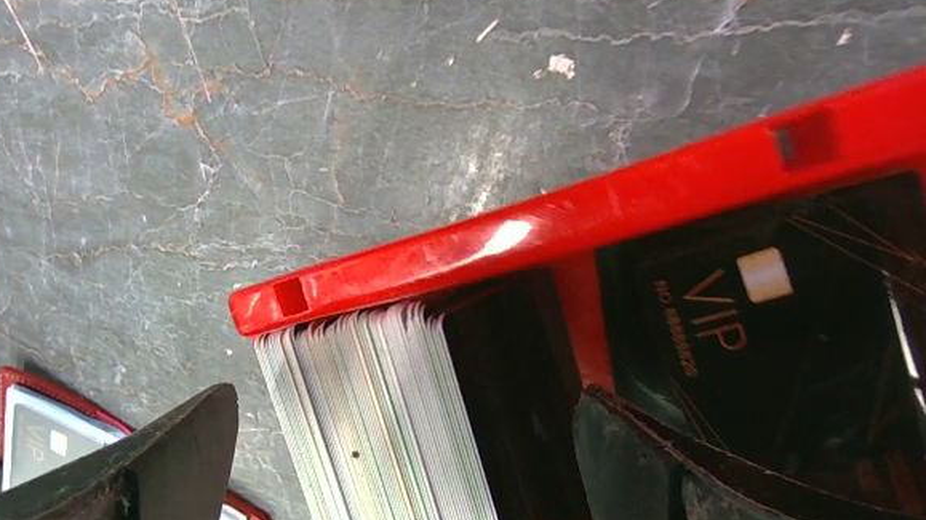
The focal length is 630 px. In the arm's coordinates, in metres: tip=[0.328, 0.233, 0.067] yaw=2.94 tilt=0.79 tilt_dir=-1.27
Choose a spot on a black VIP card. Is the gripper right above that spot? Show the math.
Black VIP card: at (782, 330)
Where the gripper would land: (402, 397)
Offset right in the picture ≈ 0.077 m
Offset up in the picture ≈ 0.022 m
Picture right, in the arm's axes = (cos(yaw), sin(yaw)) = (cos(2.94), sin(2.94)) = (-0.980, 0.200)
Picture up, in the arm's axes = (-sin(yaw), cos(yaw)) = (-0.200, -0.980)
Move = offset right · picture right + offset up · picture up = 0.077 · (-0.980, 0.200) + 0.022 · (-0.200, -0.980) = (-0.080, -0.006) m
Target = tip + move = (0.328, 0.233) + (-0.080, -0.006) = (0.248, 0.227) m
Distance to move = √((-0.080)² + (-0.006)²) = 0.080 m
Lined up (within 0.02 m)? 0.080 ≥ 0.02, so no
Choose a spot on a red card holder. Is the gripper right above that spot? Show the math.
Red card holder: at (7, 376)
Where the gripper would land: (402, 397)
Offset right in the picture ≈ -0.240 m
Offset up in the picture ≈ -0.039 m (measured parallel to the ground, though from here the point appears above the landing spot)
Picture right, in the arm's axes = (cos(yaw), sin(yaw)) = (cos(2.94), sin(2.94)) = (-0.980, 0.200)
Picture up, in the arm's axes = (-sin(yaw), cos(yaw)) = (-0.200, -0.980)
Move = offset right · picture right + offset up · picture up = -0.240 · (-0.980, 0.200) + (-0.039) · (-0.200, -0.980) = (0.243, -0.010) m
Target = tip + move = (0.328, 0.233) + (0.243, -0.010) = (0.571, 0.223) m
Distance to move = √(0.243² + (-0.010)²) = 0.243 m
Lined up (within 0.02 m)? 0.243 ≥ 0.02, so no
